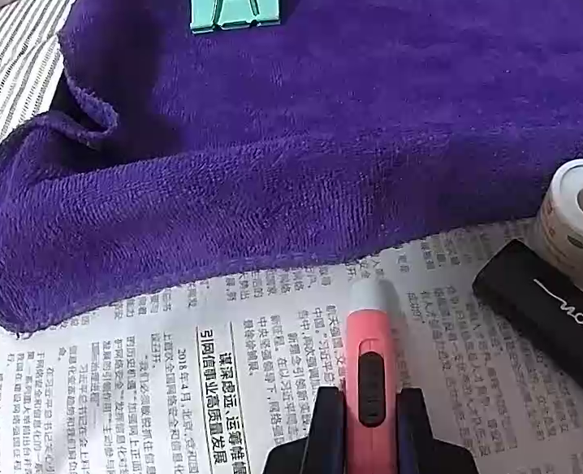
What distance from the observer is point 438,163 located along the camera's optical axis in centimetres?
12.9

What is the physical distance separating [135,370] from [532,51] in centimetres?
20.6

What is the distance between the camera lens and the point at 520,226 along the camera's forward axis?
0.495ft

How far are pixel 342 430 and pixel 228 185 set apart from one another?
6.7 cm

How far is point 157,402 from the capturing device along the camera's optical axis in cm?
12.9

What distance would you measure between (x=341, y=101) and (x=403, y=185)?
0.064 m

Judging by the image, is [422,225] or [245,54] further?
[245,54]

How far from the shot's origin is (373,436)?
0.101m

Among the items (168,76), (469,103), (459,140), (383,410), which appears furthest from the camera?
(168,76)

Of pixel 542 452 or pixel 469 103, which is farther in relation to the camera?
pixel 469 103

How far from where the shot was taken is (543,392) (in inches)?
4.71

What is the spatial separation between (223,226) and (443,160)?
0.062m

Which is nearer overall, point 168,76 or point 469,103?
point 469,103

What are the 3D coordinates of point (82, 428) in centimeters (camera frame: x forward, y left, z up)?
(12.6, 6.1, -5.2)

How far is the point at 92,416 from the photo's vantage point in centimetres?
12.8

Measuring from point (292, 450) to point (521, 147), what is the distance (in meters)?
0.099

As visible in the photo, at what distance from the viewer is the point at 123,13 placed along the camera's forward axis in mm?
204

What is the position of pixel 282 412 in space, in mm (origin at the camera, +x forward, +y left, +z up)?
(126, 3, -46)

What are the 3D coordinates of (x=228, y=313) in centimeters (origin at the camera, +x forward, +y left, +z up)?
(14.3, 1.8, -2.2)

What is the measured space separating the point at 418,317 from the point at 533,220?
0.180ft

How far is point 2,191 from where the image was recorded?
0.130 meters

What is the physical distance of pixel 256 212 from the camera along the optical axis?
13.4 centimetres

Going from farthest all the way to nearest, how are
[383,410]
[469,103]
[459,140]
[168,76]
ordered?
[168,76] > [469,103] > [459,140] > [383,410]
